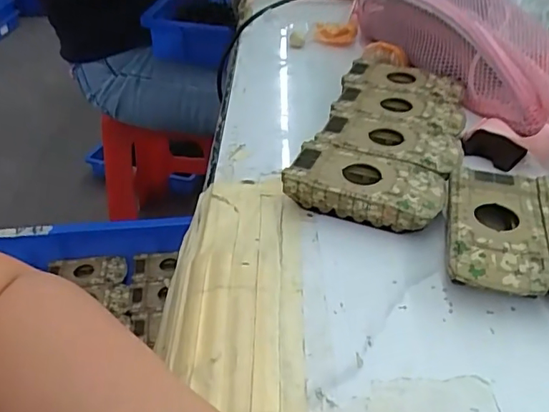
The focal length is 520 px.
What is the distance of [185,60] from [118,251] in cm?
33.4

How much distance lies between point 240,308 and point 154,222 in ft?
1.412

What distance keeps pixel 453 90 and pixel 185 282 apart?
278mm

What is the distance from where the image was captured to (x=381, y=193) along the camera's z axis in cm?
31.8

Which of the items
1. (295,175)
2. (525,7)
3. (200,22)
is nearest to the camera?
(295,175)

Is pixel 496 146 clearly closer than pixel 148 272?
Yes

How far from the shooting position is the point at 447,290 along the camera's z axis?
0.289 metres

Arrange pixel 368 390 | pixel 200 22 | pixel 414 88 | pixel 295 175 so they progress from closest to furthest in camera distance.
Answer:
pixel 368 390, pixel 295 175, pixel 414 88, pixel 200 22

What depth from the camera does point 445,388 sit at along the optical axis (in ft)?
0.795

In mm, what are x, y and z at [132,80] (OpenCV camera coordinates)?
(-248, -220, 919)

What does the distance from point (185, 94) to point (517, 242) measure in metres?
0.712

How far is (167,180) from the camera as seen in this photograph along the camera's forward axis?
1.545 meters

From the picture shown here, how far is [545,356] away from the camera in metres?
0.257

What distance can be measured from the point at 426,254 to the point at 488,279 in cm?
4.8

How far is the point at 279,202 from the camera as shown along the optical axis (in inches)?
13.69

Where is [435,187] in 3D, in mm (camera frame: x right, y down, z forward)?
(101, -11, 330)

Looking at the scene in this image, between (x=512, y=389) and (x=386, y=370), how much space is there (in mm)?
58

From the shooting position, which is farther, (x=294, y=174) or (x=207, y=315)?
(x=294, y=174)

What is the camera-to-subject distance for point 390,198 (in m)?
0.314

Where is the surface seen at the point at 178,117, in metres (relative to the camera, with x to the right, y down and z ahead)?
(-0.176, -0.162, 0.963)

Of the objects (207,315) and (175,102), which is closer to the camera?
(207,315)

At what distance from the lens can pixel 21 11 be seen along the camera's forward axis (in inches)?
94.61

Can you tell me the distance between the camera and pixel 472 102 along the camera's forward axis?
436 millimetres
